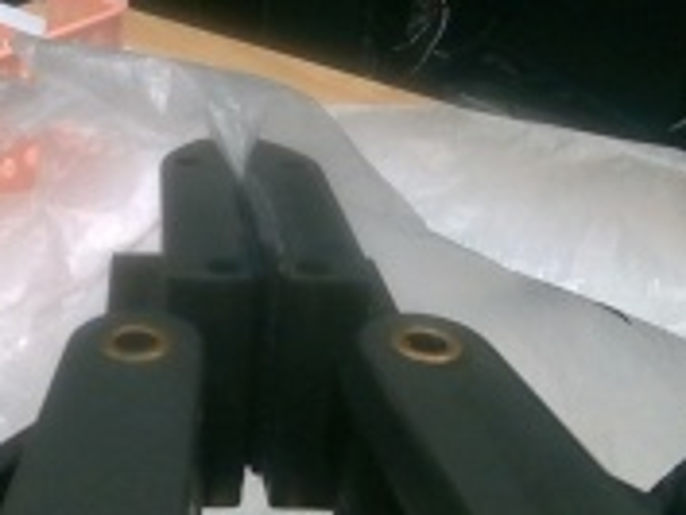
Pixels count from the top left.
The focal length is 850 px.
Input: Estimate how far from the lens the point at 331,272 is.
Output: 8.2 centimetres
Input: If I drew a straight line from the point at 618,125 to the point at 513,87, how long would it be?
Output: 23.7 centimetres
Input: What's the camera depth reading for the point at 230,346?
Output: 8.1 centimetres
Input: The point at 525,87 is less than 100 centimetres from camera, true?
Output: No
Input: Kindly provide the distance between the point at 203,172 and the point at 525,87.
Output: 190.6 centimetres
